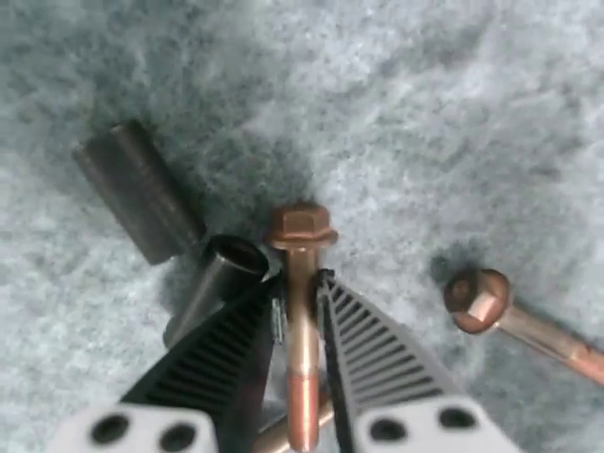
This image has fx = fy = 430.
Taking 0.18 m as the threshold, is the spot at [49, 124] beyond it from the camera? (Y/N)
N
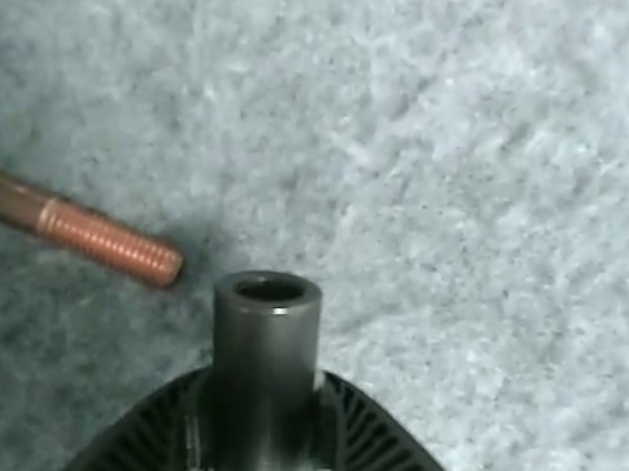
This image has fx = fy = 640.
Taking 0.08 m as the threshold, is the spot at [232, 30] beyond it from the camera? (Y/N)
Y
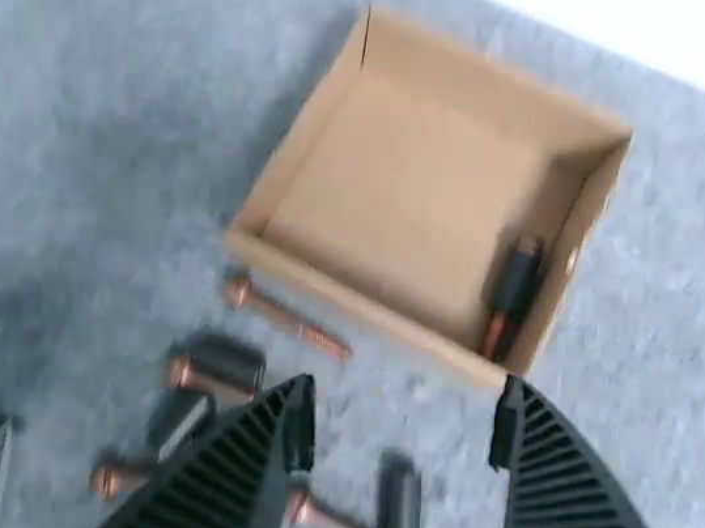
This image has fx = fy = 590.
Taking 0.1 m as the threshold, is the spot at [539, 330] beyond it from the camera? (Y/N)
Y
